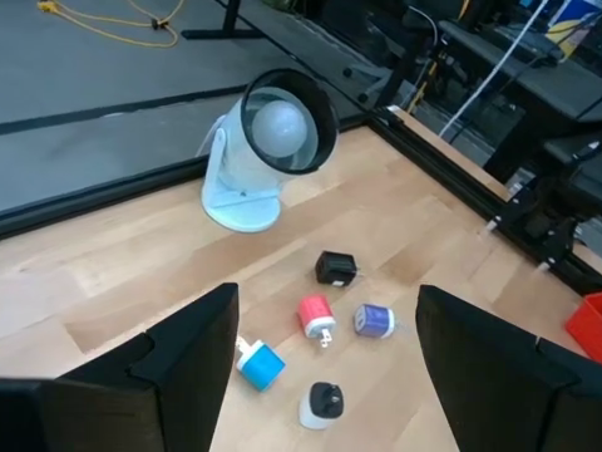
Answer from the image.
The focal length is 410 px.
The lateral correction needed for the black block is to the right.
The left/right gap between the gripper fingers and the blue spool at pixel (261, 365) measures 0.03 m left.
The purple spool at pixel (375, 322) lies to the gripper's right.
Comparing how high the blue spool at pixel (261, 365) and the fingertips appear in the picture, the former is lower.
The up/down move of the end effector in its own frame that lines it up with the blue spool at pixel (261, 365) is 0.18 m down.
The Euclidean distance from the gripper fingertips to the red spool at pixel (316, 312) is 0.32 m.
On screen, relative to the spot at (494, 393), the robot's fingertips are higher.
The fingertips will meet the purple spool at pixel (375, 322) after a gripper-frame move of 0.09 m right, 0.19 m down and 0.29 m forward.
